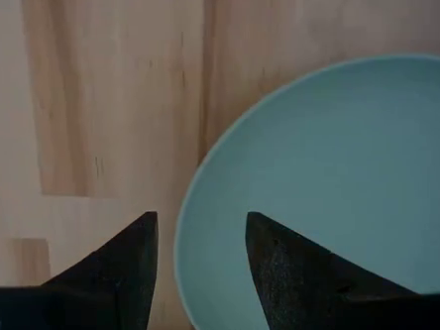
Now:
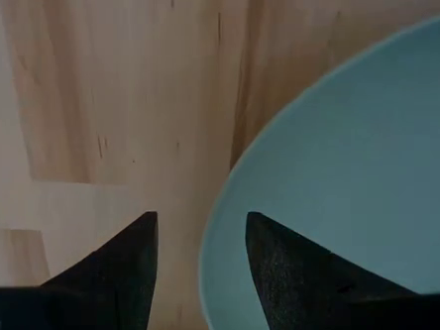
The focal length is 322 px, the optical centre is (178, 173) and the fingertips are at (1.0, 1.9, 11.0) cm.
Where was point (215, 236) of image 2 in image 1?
[187, 235]
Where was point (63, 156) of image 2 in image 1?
[68, 175]
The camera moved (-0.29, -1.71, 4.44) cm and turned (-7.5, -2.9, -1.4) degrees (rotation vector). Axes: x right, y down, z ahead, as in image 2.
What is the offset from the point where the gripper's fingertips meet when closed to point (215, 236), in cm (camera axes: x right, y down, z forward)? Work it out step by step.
In image 1: (187, 235)
Lens distortion: small
Corrected for the turn = (187, 235) rotated by (7.5, 2.9, 1.4) degrees = (202, 193)
Parallax in y = 193 - 236 = -43 px
Pixels from centre = 193 - 173 = 20 px
Depth = (focal length * move down - pixels from centre * move ahead) / parallax = (322 * (-1.71) - 20 * 4.44) / (-43) = (-550.62 - 88.8) / (-43) = -639.42 / (-43) = 14.9 cm
Right of the camera = (x - centre x) * depth / focal length = (215 - 178) * 14.9 / 322 = 1.7 cm
Down from the camera = (y - centre y) * depth / focal length = (236 - 173) * 14.9 / 322 = 2.9 cm
Offset = (right, down, depth) - fingertips = (1.7, 2.9, 14.9) - (1.0, 1.9, 11.0) = (0.7, 1.0, 3.9) cm
Between the fingers? no
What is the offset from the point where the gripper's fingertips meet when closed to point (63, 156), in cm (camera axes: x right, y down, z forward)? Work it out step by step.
In image 1: (68, 175)
Lens distortion: small
Corrected for the turn = (68, 175) rotated by (7.5, 2.9, 1.4) degrees = (86, 130)
Parallax in y = 130 - 156 = -26 px
Pixels from centre = 130 - 173 = -43 px
Depth = (focal length * move down - pixels from centre * move ahead) / parallax = (322 * (-1.71) - (-43) * 4.44) / (-26) = (-550.62 - (-190.92)) / (-26) = -359.7 / (-26) = 13.8 cm
Right of the camera = (x - centre x) * depth / focal length = (63 - 178) * 13.8 / 322 = -4.9 cm
Down from the camera = (y - centre y) * depth / focal length = (156 - 173) * 13.8 / 322 = -0.7 cm
Offset = (right, down, depth) - fingertips = (-4.9, -0.7, 13.8) - (1.0, 1.9, 11.0) = (-5.9, -2.6, 2.8) cm
Between the fingers? no
